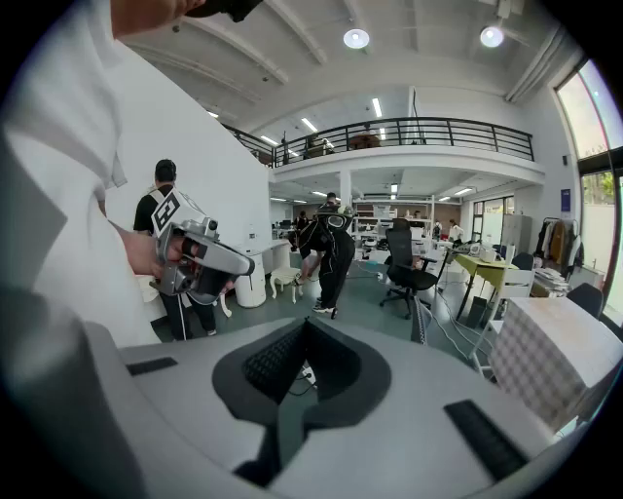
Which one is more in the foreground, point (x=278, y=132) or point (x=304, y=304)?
point (x=304, y=304)
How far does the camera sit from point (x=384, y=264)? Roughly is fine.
3.5 metres
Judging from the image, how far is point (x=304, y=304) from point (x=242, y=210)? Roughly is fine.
1.6 metres
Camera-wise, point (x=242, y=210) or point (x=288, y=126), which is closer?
point (x=242, y=210)
